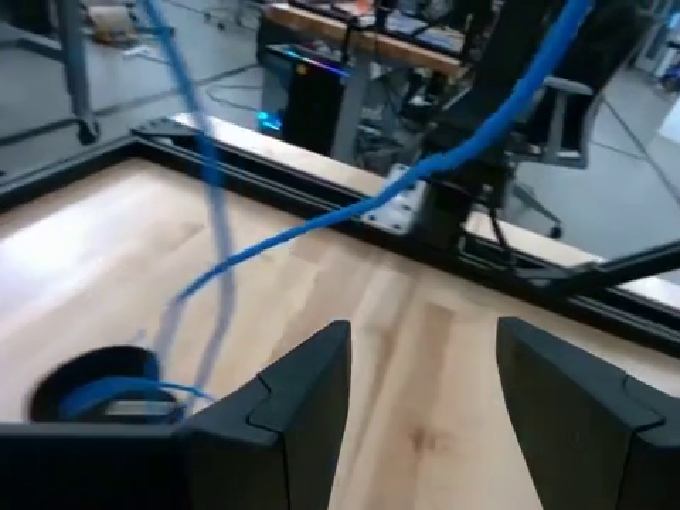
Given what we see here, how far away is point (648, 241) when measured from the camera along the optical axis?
2.525 m

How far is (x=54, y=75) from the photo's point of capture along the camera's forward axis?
2.622 meters

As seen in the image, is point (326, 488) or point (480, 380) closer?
point (326, 488)

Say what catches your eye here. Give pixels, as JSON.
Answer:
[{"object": "blue cord", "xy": [391, 190]}]

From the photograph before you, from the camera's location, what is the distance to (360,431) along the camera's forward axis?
0.316 m

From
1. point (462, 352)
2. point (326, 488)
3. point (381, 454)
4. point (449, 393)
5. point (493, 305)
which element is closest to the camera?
point (326, 488)

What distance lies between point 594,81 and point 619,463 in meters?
2.262

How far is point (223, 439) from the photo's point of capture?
42 millimetres

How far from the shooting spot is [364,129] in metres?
2.207

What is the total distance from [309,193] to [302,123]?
1752 millimetres

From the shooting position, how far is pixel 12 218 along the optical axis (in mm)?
427

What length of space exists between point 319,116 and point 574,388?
7.179 feet

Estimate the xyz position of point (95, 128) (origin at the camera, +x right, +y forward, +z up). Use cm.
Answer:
(-106.5, 209.3, 55.5)

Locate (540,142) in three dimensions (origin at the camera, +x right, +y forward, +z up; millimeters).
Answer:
(960, 2124, 539)

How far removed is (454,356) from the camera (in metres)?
0.395

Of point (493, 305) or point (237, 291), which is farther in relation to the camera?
point (493, 305)

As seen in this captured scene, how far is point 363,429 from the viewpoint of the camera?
1.039 ft

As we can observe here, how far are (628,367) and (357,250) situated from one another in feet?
0.985
